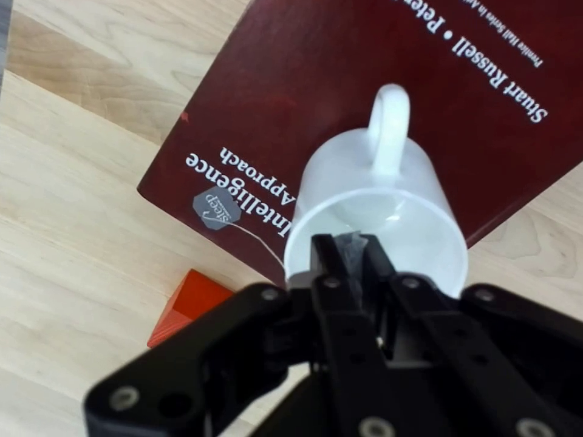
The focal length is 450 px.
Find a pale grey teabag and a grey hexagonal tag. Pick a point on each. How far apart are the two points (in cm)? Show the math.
Pale grey teabag: pixel (353, 257), depth: about 16.4 cm
Grey hexagonal tag: pixel (216, 208), depth: about 29.4 cm
Difference in the image plane: about 6.8 cm
Depth difference = 29.4 - 16.4 = 13.0 cm
Distance = sqrt(difference in the image plane^2 + depth difference^2) = sqrt(6.8^2 + 13.0^2) = 14.7 cm
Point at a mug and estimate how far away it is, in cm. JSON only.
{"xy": [421, 236], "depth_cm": 23.2}
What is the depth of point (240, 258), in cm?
31.1
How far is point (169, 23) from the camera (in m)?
0.28
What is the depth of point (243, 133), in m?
0.27
